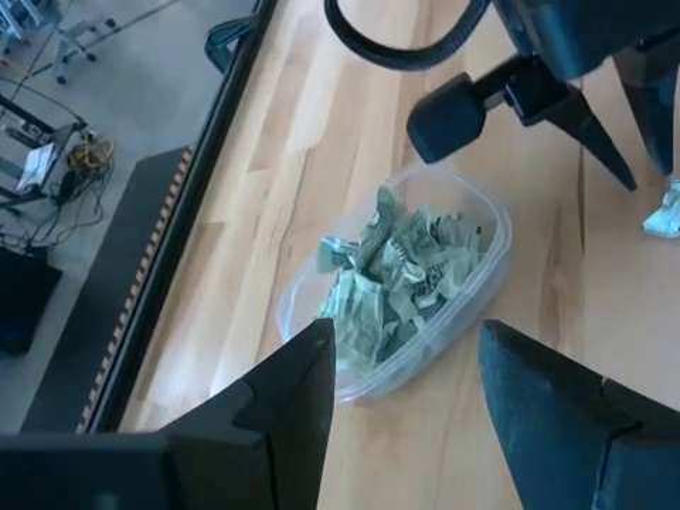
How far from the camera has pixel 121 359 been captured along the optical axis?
410 millimetres

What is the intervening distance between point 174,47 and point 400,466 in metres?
3.21

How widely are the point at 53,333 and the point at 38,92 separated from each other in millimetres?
2237

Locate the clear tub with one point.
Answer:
(391, 284)

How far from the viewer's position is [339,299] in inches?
10.59

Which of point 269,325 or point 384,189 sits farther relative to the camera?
point 269,325

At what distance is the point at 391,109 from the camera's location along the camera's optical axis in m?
0.39

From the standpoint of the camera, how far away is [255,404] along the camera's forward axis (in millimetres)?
66

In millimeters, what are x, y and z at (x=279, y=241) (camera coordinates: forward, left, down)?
(389, 50, -11)

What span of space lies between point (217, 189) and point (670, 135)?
1.260 feet

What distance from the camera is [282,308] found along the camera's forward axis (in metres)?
0.35

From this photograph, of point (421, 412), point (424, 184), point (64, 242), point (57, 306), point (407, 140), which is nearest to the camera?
point (421, 412)

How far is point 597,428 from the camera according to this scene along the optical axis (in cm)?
5.9

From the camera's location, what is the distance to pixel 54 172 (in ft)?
9.09

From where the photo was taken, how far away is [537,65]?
0.21m

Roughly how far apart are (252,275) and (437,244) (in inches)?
7.05

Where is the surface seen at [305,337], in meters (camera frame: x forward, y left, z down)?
(0.095, 0.007, 0.017)

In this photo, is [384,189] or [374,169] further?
[374,169]
